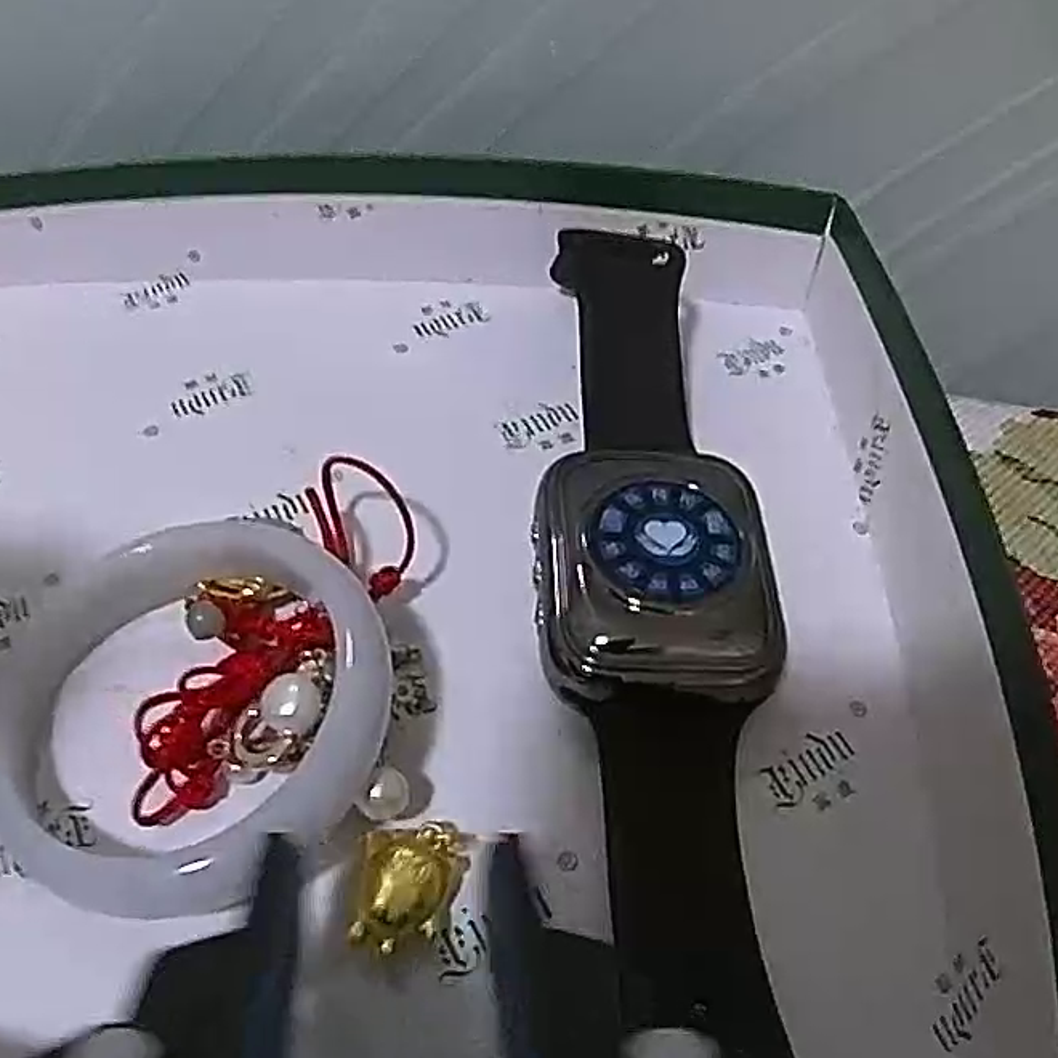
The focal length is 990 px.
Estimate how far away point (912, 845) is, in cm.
14.0
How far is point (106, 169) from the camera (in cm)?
21.5
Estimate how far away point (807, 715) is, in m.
0.155
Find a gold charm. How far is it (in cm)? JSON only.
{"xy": [406, 884], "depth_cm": 13.6}
